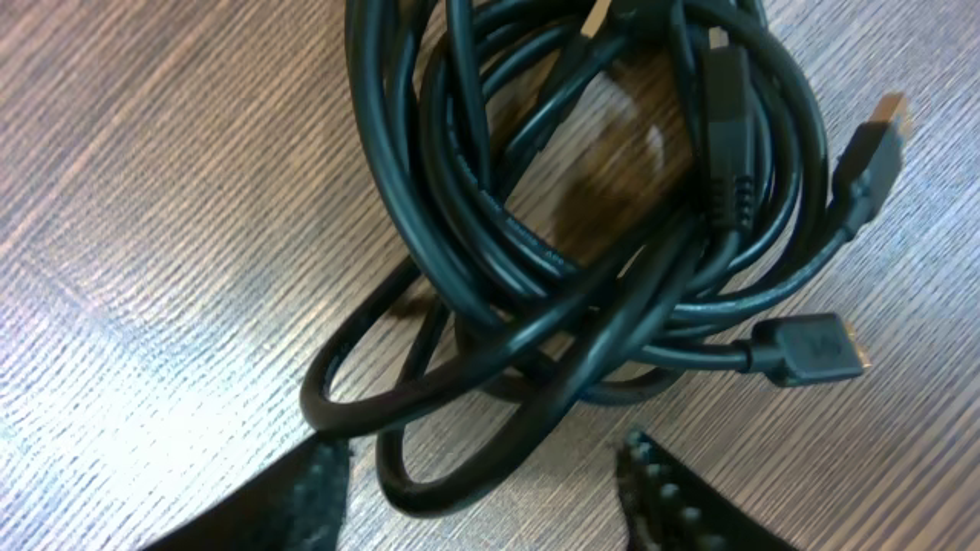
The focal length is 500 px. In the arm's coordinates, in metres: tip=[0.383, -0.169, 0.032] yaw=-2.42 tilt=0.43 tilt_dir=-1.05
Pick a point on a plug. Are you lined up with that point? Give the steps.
Plug: at (804, 351)
Spot straight below the gripper: (486, 452)
Error right in the image ≈ 0.064 m
Error up in the image ≈ 0.018 m
Image right, in the arm's axes = (cos(yaw), sin(yaw)) = (cos(-2.42), sin(-2.42)) = (-0.751, -0.661)
Image up, in the arm's axes = (-sin(yaw), cos(yaw)) = (0.661, -0.751)
Move = error right * image right + error up * image up = 0.064 * (-0.751, -0.661) + 0.018 * (0.661, -0.751) = (-0.036, -0.056) m
Target = tip + move = (0.383, -0.169) + (-0.036, -0.056) = (0.347, -0.225) m
Distance to move = sqrt((-0.036)^2 + (-0.056)^2) = 0.067 m
Lined up (within 0.02 m)? 0.067 >= 0.02, so no
